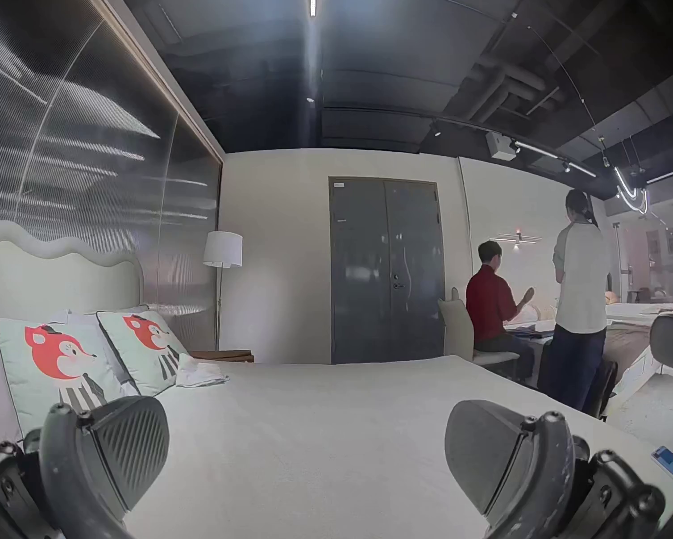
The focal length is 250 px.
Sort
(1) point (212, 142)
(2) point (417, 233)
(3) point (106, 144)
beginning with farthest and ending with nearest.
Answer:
(2) point (417, 233)
(1) point (212, 142)
(3) point (106, 144)

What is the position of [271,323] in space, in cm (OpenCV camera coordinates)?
(-72.9, 60.6, 276.3)

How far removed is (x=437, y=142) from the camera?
10.562ft

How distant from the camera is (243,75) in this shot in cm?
239.6

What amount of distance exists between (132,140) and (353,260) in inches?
96.89

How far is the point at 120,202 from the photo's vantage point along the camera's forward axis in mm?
1131

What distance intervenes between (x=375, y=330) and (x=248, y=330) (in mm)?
1473

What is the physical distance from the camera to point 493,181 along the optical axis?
3224mm

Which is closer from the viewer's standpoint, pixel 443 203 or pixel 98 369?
pixel 98 369

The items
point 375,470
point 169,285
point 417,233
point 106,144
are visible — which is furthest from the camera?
point 417,233

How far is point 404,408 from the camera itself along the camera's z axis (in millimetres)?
740

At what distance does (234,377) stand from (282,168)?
2646 mm

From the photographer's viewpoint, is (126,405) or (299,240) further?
(299,240)

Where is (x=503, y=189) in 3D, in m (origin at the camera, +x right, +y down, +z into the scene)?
(2.537, -1.214, 3.229)

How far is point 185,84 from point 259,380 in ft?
11.534

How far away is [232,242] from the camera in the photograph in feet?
6.931

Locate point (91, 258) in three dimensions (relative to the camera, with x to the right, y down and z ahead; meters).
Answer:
(-1.185, -0.073, 0.849)

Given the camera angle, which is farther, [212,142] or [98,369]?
[212,142]

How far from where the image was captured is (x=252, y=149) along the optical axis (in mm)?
2970

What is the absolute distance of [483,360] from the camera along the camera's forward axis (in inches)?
57.73

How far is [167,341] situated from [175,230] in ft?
4.342

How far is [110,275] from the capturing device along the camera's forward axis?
973mm

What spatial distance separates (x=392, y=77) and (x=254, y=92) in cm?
189.8
